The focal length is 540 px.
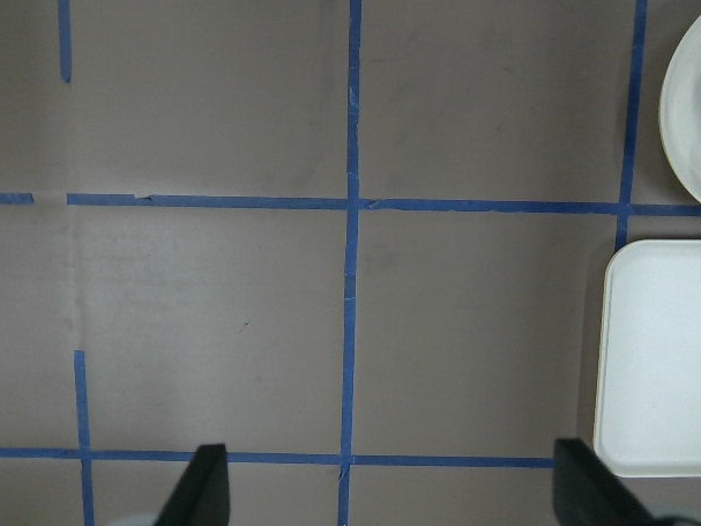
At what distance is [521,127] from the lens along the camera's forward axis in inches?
18.13

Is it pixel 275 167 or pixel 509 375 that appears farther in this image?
pixel 509 375

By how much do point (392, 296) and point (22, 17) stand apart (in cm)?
39.3

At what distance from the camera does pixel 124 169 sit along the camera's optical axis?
464mm

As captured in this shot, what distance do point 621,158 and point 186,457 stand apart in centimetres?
47.9

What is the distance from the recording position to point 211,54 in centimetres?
45.0

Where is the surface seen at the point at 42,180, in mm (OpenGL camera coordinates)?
(-269, 72, -465)

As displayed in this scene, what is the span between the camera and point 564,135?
18.18 inches

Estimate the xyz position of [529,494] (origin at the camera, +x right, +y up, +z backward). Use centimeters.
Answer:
(17.1, -22.1, -51.5)

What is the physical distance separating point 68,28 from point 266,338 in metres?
0.312

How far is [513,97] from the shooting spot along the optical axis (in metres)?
0.457

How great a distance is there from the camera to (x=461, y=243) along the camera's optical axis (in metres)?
0.477

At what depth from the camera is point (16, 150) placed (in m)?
0.461

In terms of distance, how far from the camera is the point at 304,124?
45.9 centimetres

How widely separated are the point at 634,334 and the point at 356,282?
0.843 feet

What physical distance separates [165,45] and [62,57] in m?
0.088

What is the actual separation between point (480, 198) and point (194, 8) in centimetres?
29.0

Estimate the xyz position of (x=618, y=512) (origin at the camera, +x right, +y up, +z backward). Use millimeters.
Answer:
(55, -52, -111)

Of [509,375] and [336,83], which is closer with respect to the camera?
[336,83]

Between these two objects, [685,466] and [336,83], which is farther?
[685,466]

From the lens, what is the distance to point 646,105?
458 mm
